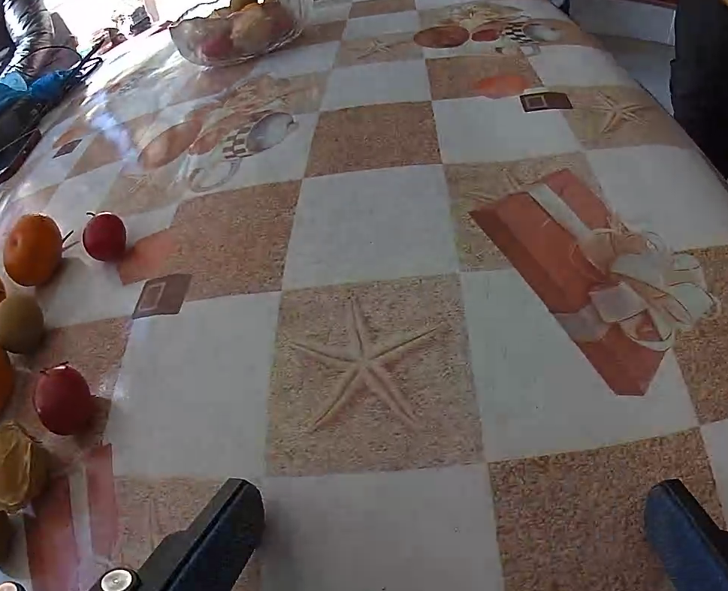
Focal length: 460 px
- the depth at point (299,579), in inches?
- 3.8 inches
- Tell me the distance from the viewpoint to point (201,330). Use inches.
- 6.0 inches
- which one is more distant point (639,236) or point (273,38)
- point (273,38)
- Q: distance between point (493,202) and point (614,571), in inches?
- 5.2 inches
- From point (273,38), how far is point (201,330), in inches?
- 10.3 inches
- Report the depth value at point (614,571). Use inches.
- 3.3 inches
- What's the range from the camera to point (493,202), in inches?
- 6.6 inches
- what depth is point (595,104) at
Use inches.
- 8.0 inches
